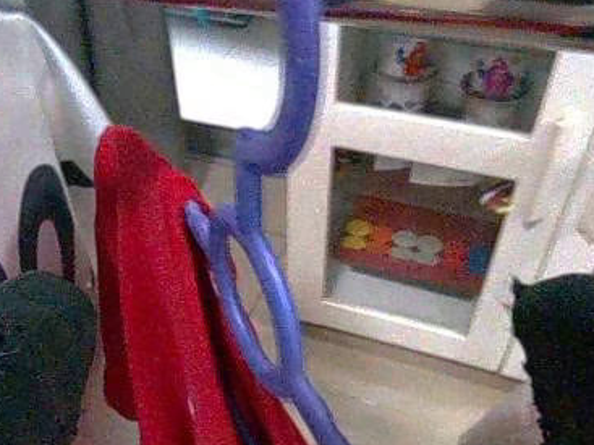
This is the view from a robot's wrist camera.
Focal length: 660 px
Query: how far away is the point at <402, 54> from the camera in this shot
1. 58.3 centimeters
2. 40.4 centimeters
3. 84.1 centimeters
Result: 3
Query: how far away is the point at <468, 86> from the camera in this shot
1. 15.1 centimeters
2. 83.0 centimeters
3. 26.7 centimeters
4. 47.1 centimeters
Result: 2
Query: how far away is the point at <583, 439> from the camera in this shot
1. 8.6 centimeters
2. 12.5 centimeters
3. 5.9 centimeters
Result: 1
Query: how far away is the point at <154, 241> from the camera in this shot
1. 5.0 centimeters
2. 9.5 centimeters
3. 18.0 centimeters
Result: 3
